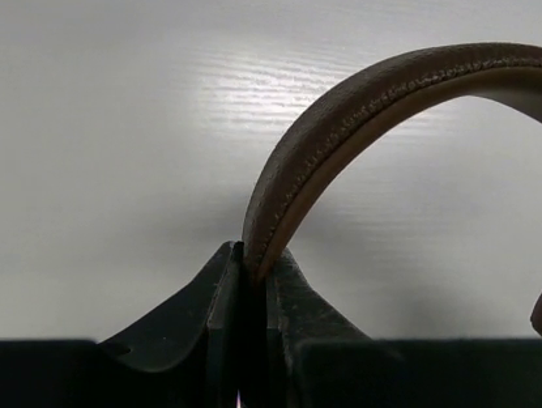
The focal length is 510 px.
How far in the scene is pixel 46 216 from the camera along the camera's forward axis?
0.228 meters

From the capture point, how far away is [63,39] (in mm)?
233

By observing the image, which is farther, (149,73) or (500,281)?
(500,281)

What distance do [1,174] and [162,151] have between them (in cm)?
7.0

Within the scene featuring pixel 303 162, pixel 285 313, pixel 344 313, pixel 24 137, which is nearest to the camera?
pixel 285 313

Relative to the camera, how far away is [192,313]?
93 mm

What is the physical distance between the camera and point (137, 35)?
24.1 centimetres

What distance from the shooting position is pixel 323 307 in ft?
0.313

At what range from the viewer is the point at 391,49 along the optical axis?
0.270 meters

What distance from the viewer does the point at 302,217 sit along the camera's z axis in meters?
0.122

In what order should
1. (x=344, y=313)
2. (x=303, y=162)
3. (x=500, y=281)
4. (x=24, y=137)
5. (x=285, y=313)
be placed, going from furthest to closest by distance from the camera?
1. (x=500, y=281)
2. (x=344, y=313)
3. (x=24, y=137)
4. (x=303, y=162)
5. (x=285, y=313)

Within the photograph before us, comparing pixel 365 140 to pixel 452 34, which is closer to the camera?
pixel 365 140

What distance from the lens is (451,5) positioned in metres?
0.280

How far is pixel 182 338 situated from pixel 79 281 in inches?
6.54

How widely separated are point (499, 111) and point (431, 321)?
0.400ft

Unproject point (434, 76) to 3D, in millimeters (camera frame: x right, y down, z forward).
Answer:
(39, -30, 120)

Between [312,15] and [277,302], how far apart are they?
0.202m

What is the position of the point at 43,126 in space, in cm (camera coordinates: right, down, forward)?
(-10.2, -3.5, 22.9)

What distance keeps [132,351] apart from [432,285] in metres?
0.223

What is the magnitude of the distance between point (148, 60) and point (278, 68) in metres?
0.064

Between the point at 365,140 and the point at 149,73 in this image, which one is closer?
the point at 365,140

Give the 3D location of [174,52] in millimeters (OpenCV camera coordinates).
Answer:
(-46, -72, 244)

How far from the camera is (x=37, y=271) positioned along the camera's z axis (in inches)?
8.90
